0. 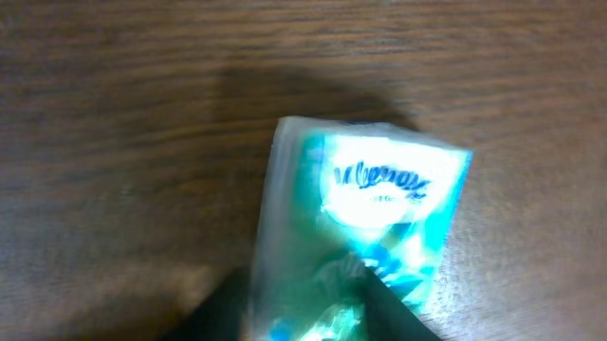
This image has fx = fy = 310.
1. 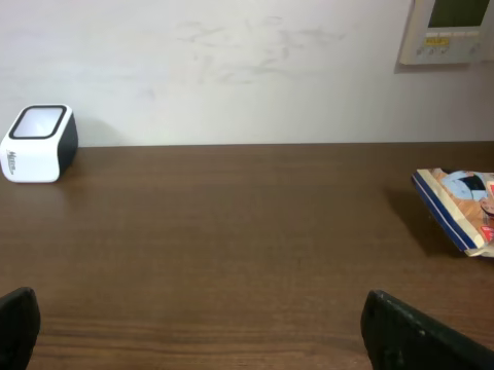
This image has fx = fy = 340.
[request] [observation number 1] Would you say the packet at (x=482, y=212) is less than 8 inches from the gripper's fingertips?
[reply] no
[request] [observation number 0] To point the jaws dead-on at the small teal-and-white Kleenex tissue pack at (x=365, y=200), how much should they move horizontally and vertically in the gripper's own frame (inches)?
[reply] 0.7 inches to the right and 1.2 inches up
